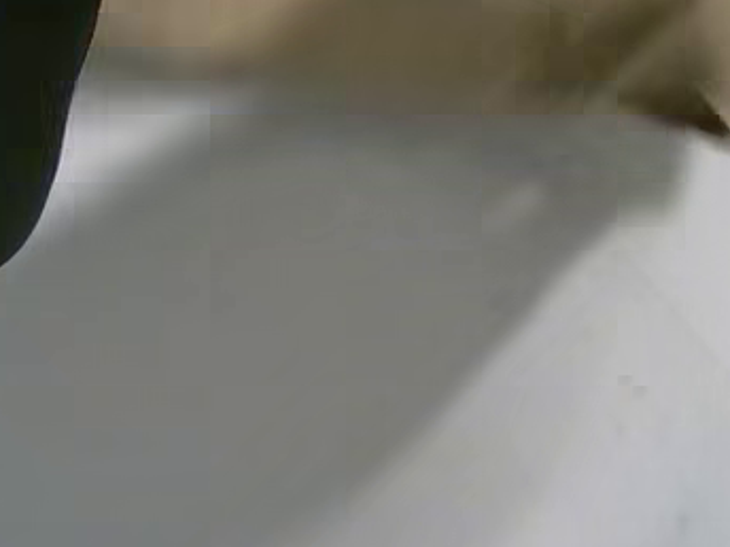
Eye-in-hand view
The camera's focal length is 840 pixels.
farther from camera: point (673, 210) than point (194, 378)?
(1) Yes
(2) No

(1) Yes

how far away is point (24, 363) from the camera in this shot
(1) 16.4 cm
(2) 33.8 cm

(1) 16.4 cm

I'd like the distance from the camera to point (336, 346).
(1) 11.1 cm
(2) 18.9 cm

(2) 18.9 cm

Please tell me the depth of point (658, 408) as seen from the camera.
(1) 30.6 cm
(2) 43.2 cm
(3) 21.7 cm
(4) 15.3 cm

(3) 21.7 cm

Would point (707, 87) be more than 50 cm from the camera in this shot?
(1) No
(2) Yes

(1) No

What's the distance from my viewpoint to point (603, 492)?
(1) 20.0 cm
(2) 39.8 cm

(1) 20.0 cm

